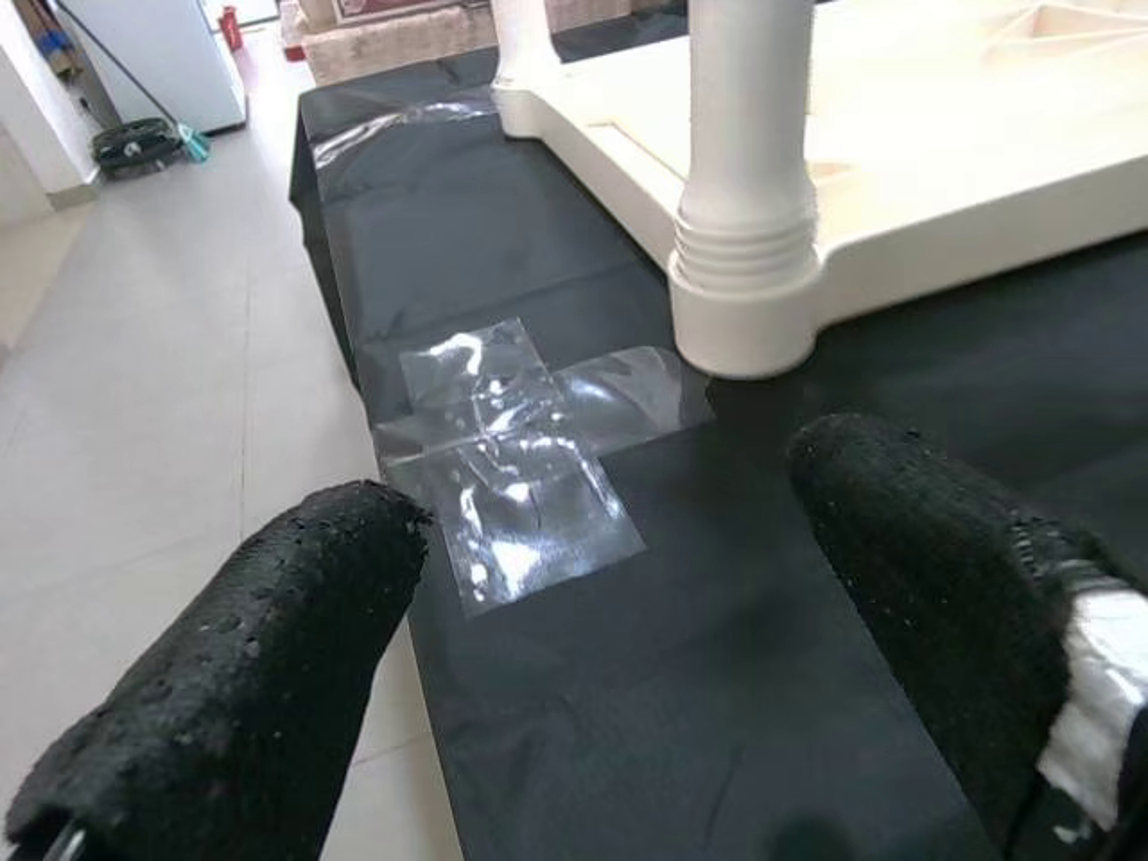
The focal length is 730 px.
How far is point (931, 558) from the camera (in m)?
0.072
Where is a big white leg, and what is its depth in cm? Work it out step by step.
Location: (743, 268)
Opposite edges: (686, 189), (813, 189)
Apparent size = 813 − 686 = 127 px
Actual size ≈ 4.0 cm
Depth = focal length × actual size ÷ apparent size = 730 × 4.0 ÷ 127 = 23.0 cm
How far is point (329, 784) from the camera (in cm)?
7.3
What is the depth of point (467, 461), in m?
0.256
